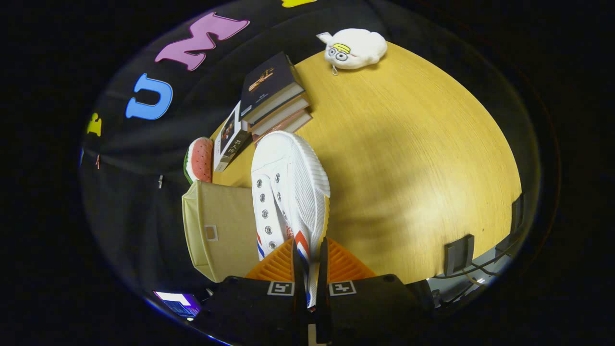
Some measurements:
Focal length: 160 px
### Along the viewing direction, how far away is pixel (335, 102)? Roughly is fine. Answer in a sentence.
The distance from the camera to pixel (335, 102) is 34 cm.

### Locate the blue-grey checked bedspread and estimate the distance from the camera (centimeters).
I'd need a view that shows the blue-grey checked bedspread, and this one doesn't.

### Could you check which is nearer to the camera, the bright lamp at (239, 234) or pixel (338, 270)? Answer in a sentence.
This image doesn't seem to have a bright lamp in it.

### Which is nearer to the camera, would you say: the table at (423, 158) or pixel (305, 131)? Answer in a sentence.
Looking at the table at (423, 158) and pixel (305, 131), what sits nearer the lens is the table at (423, 158).

